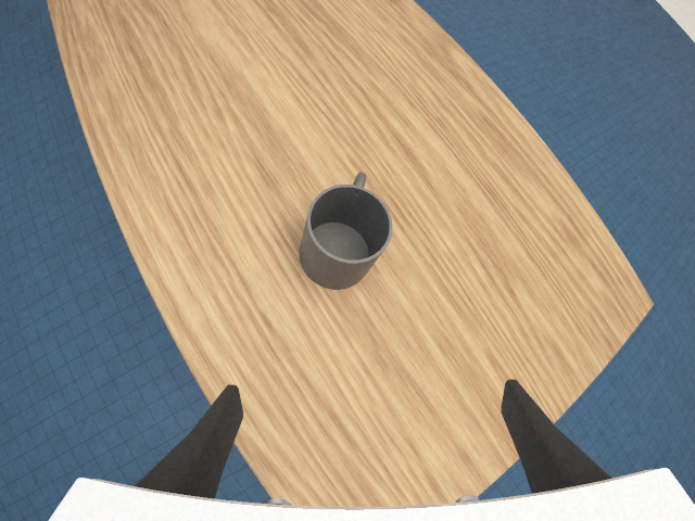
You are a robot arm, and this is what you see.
Input: Is the mug seen at (344, 234) less than 0.4 metres away from where the picture was taken? Answer yes or no.
Output: No.
Input: Q: distance between point (283, 380) and the mug seen at (344, 234)? Tell me briefly.
Output: Straight line: 0.175 metres.
Input: Estimate depth: point (77, 220). Tell me briefly.
Output: Looks like 1.187 metres.
Input: Report the point-to-point distance between point (266, 245) and point (264, 14). Tell me briefly.
Output: 0.397 metres
Input: What's the camera's distance to point (546, 80)? Tell me briefly.
Output: Somewhere near 1.861 metres.
Input: Estimate how far point (546, 80) lies from point (626, 97) in the physical scene. Tell me briefly.
Output: They're about 0.648 metres apart.
Input: How far does point (77, 220) sit from point (425, 334)? Tell me briefly.
Output: I get 1.213 metres.
Input: Do you think point (283, 380) or point (264, 14) is closer to the camera? Tell me briefly.
Output: Should be point (283, 380).
